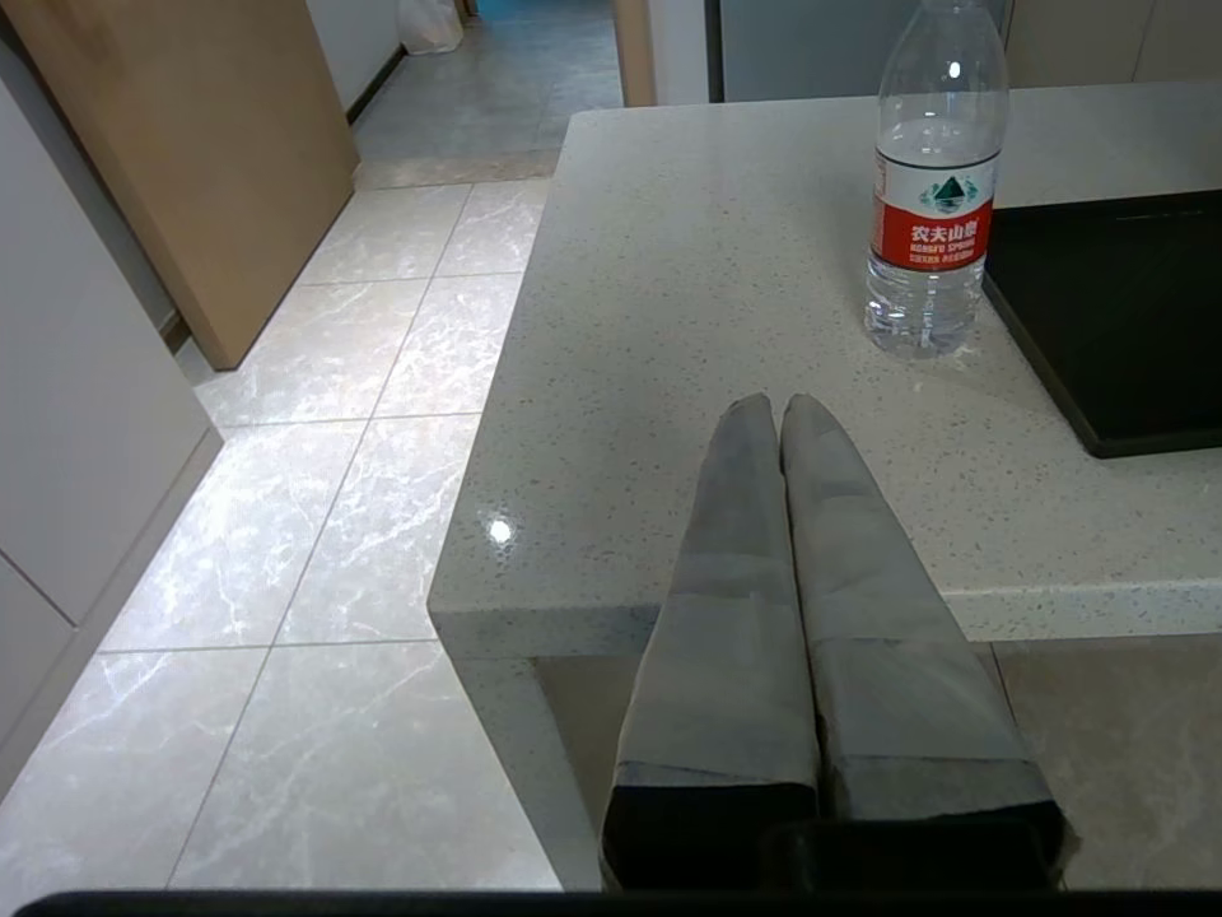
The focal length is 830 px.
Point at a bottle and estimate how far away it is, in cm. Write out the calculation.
Pixel: (945, 84)
Opposite edges: (877, 174), (994, 181)
Apparent span = sqrt((994 - 877)**2 + (181 - 174)**2) = 117 px
Physical span ~ 6.0 cm
Distance = focal length * physical span / apparent span = 830 * 6.0 / 117 = 42.6 cm
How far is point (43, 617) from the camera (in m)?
1.40
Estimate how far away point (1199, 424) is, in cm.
44.2
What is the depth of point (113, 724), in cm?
138.5
